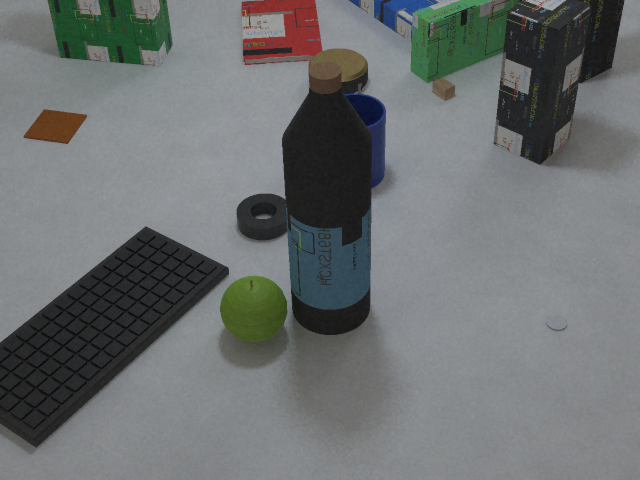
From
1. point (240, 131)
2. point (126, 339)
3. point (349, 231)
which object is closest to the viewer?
point (349, 231)

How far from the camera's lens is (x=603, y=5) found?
141.5 centimetres

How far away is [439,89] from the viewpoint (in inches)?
57.53

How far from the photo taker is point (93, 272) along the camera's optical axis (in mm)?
1194

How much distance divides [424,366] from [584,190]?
36.3 centimetres

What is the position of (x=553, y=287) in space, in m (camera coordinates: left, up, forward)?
(-0.266, -0.054, 1.182)

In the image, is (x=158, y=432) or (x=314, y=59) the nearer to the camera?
(x=158, y=432)

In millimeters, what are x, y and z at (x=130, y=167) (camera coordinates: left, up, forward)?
(249, 95, 1367)

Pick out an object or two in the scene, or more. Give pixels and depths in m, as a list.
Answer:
- tile (55, 126): 1.434 m

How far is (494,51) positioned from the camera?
60.64 inches

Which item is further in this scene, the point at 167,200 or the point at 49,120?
the point at 49,120

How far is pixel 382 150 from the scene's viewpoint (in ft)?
4.27

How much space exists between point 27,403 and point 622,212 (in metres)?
0.73

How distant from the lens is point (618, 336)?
3.686ft

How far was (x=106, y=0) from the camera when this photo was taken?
1.49 m

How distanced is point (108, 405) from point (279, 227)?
308 millimetres

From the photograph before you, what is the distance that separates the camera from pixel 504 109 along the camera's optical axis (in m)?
1.34

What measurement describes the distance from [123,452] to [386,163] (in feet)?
1.76
